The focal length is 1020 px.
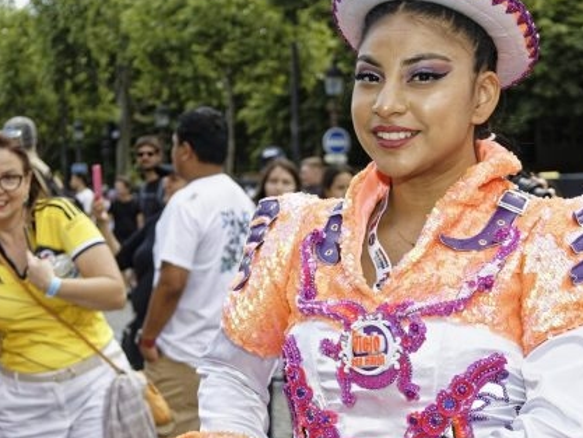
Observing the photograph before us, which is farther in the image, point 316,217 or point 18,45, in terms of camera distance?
point 18,45

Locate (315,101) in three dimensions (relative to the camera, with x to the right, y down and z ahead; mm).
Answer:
(843, -4208, 36916)

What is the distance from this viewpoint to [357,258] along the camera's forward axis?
1824mm

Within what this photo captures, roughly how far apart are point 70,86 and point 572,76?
61.8ft

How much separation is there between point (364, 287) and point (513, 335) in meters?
0.26

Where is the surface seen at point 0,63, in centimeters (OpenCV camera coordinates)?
(-1243, -664, 4341)

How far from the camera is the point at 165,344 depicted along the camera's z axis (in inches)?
188

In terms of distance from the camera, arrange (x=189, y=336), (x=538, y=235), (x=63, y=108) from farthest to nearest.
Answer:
(x=63, y=108) → (x=189, y=336) → (x=538, y=235)

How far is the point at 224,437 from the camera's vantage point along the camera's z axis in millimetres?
1834

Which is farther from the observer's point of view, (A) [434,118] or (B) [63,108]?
(B) [63,108]

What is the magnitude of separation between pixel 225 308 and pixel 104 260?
1972 mm

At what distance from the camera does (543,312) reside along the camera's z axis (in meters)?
1.60

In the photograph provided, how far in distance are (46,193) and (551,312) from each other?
9.47 feet

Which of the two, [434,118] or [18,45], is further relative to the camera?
[18,45]

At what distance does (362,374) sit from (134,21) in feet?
88.5

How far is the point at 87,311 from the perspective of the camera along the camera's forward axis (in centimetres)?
388

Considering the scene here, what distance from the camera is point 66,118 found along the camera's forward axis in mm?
41322

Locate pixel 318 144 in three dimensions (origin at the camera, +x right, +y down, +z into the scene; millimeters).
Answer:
(982, -2757, 38317)

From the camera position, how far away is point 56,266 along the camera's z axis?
12.6ft

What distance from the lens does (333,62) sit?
91.2 ft

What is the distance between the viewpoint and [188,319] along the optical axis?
4.75 meters

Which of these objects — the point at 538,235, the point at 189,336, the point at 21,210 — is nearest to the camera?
the point at 538,235

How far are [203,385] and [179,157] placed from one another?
3.04 metres
